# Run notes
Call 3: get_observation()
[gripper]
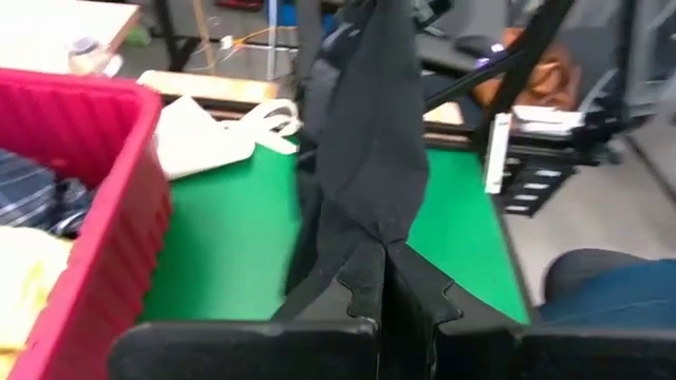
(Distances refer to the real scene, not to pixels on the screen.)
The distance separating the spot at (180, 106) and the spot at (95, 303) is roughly 45.7 cm.
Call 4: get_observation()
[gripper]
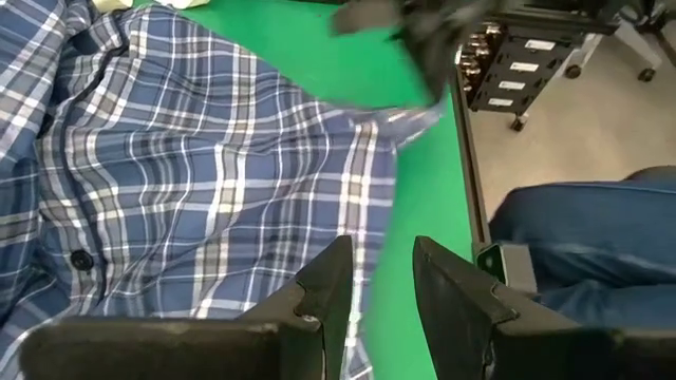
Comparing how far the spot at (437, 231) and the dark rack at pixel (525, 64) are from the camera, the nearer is the spot at (437, 231).
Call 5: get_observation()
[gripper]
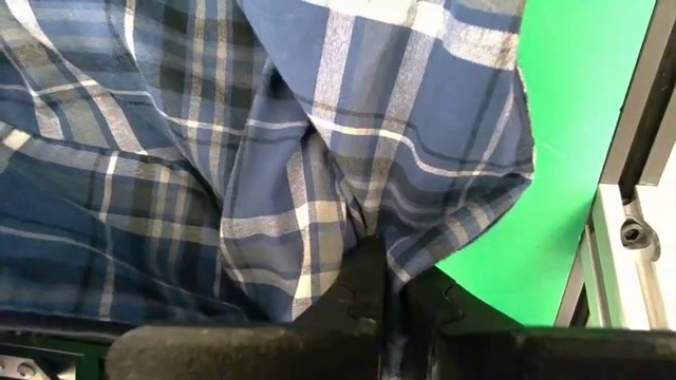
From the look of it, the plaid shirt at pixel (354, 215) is 10.4 cm from the camera.
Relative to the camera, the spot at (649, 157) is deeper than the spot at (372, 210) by 2.1 cm.
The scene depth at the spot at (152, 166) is 13.6 cm.
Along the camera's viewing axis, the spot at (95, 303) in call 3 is 30.8 cm out.
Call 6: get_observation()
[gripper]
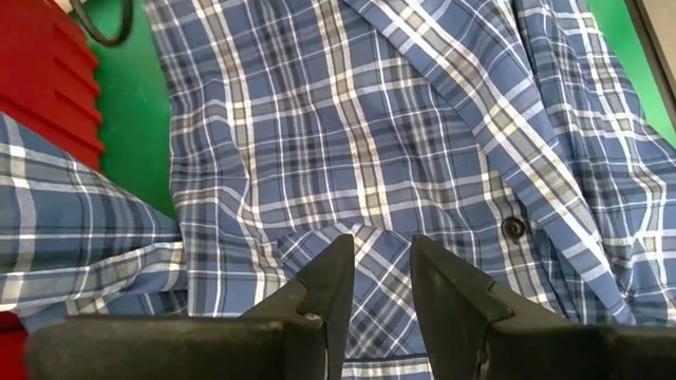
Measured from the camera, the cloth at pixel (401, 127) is 28.5 cm away.
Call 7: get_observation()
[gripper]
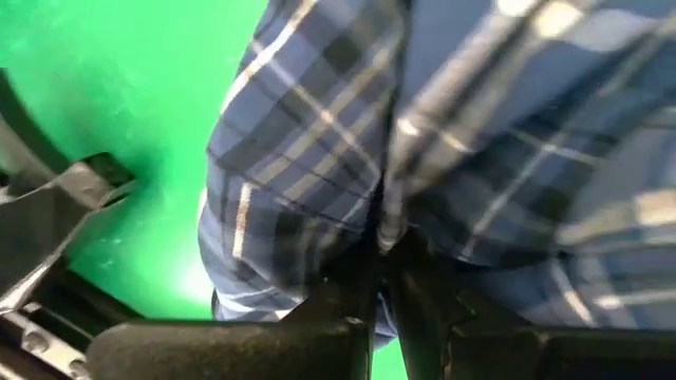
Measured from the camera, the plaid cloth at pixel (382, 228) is 9.1 cm away.
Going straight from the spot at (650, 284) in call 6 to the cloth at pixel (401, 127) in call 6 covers 23.1 cm.
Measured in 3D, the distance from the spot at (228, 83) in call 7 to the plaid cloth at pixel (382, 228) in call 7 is 6.3 cm.
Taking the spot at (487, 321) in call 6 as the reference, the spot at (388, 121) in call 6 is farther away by 22.9 cm.
